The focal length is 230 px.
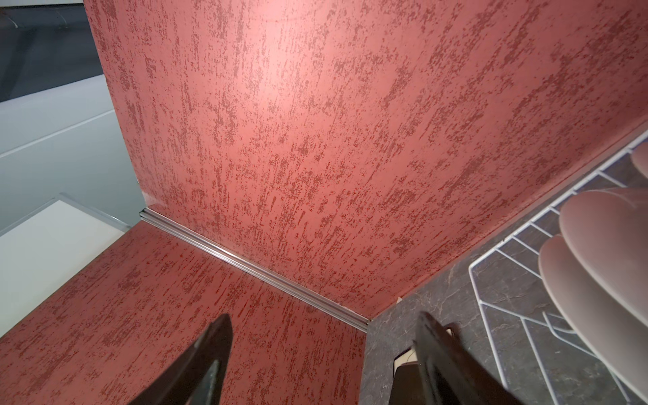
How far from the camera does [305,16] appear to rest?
14.10 inches

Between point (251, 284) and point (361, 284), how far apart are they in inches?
16.01

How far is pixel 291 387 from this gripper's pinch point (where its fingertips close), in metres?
0.785

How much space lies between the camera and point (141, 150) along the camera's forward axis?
0.660 m

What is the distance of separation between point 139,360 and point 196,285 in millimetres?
223

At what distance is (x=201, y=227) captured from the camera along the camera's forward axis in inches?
32.88

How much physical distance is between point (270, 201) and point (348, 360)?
0.598m

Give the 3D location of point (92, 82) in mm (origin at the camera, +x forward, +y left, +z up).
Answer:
(1544, 1546, 726)

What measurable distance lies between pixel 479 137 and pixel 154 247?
39.61 inches

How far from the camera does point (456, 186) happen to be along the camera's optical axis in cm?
45.9

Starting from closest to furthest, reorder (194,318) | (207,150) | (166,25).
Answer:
(166,25) < (207,150) < (194,318)

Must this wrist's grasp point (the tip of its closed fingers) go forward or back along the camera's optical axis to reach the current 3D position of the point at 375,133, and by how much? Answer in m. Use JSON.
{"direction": "forward", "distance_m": 0.343}

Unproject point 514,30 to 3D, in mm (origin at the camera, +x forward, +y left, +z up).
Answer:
(305, -262, 209)

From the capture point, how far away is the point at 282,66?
411 millimetres

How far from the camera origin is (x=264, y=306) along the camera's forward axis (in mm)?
816

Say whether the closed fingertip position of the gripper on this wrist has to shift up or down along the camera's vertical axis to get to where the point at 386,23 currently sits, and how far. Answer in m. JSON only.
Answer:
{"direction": "up", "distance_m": 0.291}

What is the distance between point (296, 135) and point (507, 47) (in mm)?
363

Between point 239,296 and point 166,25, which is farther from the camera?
point 239,296

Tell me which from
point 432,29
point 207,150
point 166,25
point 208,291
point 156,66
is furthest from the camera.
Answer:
point 208,291

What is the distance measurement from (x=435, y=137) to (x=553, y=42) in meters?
0.176

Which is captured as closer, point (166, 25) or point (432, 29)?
point (432, 29)

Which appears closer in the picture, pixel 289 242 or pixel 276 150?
pixel 276 150

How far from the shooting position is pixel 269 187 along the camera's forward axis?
60.1 centimetres

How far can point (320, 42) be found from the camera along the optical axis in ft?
1.225

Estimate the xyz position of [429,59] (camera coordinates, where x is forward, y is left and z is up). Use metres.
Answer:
(0.348, -0.167, 0.197)

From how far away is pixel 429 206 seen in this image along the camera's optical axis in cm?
50.4

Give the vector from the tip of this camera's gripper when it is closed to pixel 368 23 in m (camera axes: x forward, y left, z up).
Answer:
(0.248, -0.074, 0.295)
